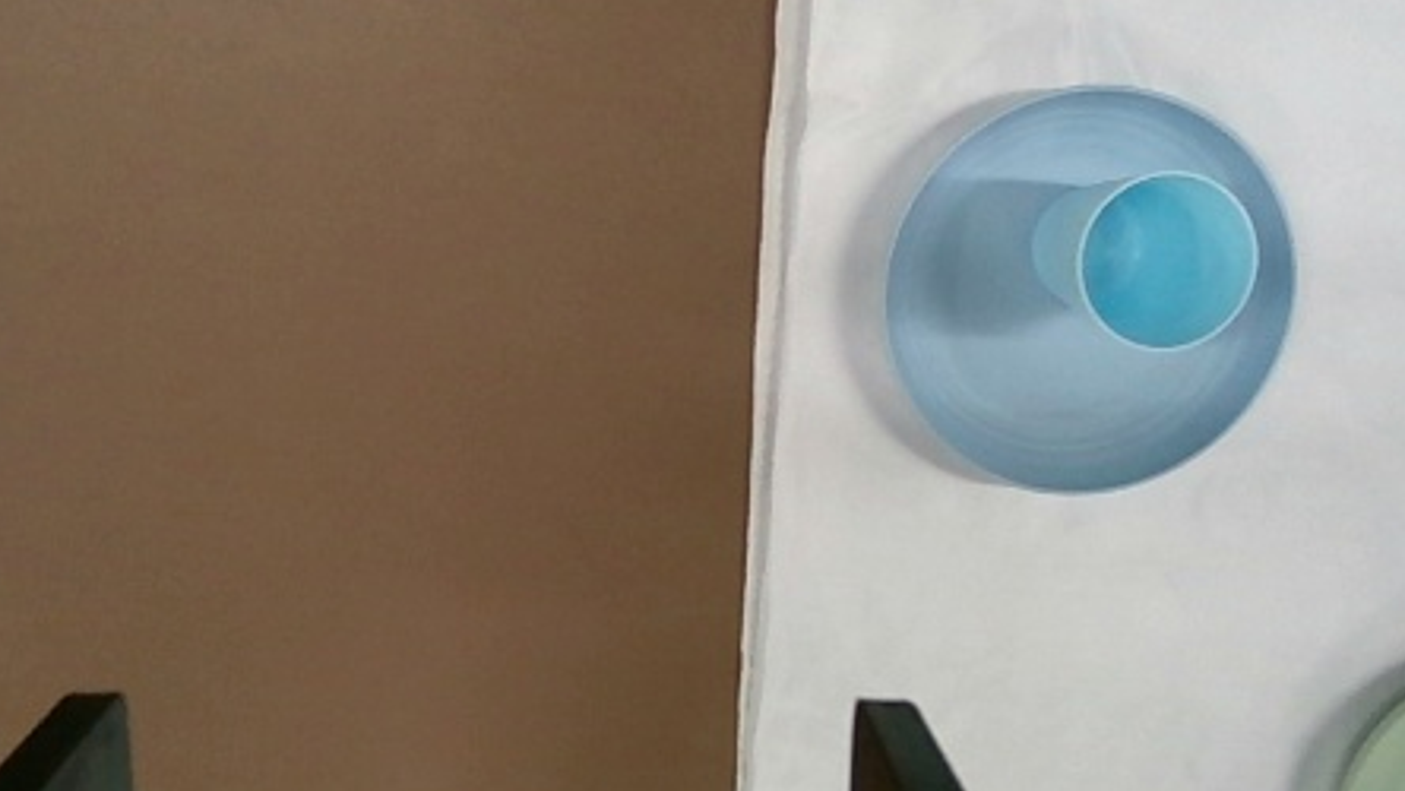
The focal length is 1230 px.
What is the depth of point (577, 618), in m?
0.634
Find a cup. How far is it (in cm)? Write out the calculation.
Pixel: (1150, 254)
Edges: (1041, 284), (1259, 244)
Apparent span = sqrt((1259 - 1041)**2 + (284 - 244)**2) = 222 px
True span ~ 9.3 cm
Depth = focal length * true span / apparent span = 1230 * 9.3 / 222 = 51.5 cm
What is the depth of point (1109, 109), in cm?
58.4
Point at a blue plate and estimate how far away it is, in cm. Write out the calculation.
Pixel: (1045, 403)
Edges: (941, 438), (1236, 142)
Apparent span = sqrt((1236 - 941)**2 + (438 - 142)**2) = 418 px
True span ~ 20.0 cm
Depth = focal length * true span / apparent span = 1230 * 20.0 / 418 = 58.9 cm
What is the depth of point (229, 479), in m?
0.625
